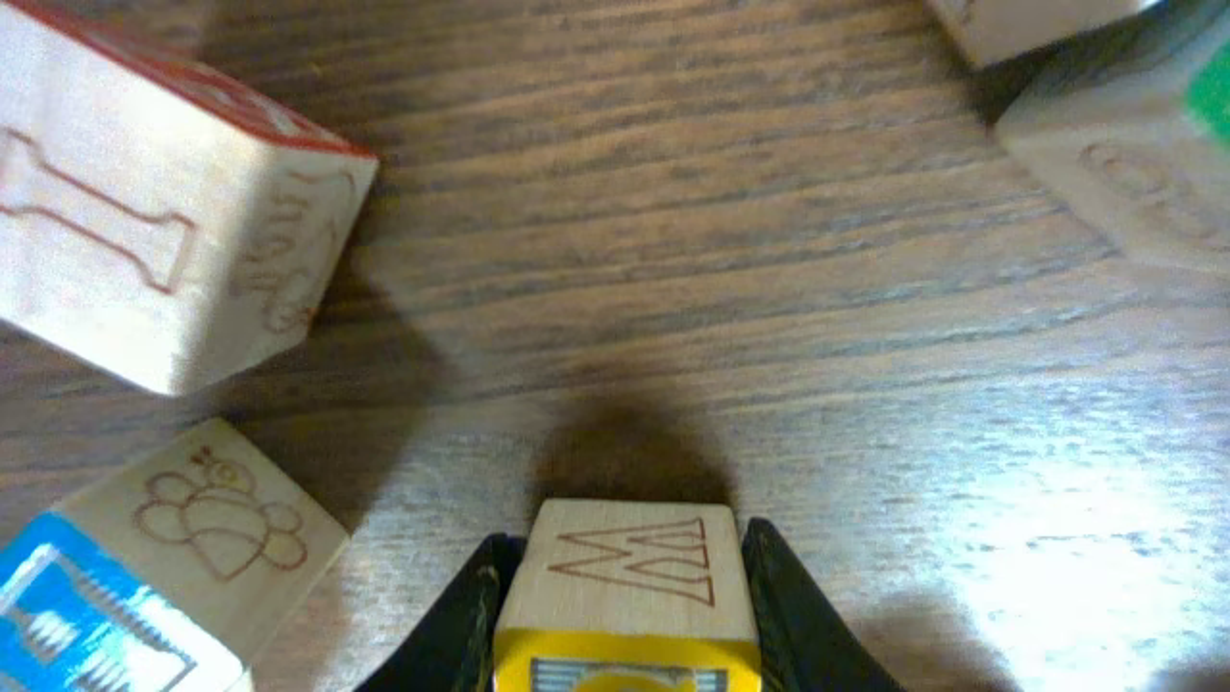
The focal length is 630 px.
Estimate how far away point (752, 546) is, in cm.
8.8
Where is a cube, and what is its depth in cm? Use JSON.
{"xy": [625, 616], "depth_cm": 7.3}
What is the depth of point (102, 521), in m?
0.081
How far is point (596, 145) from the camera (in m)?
0.095
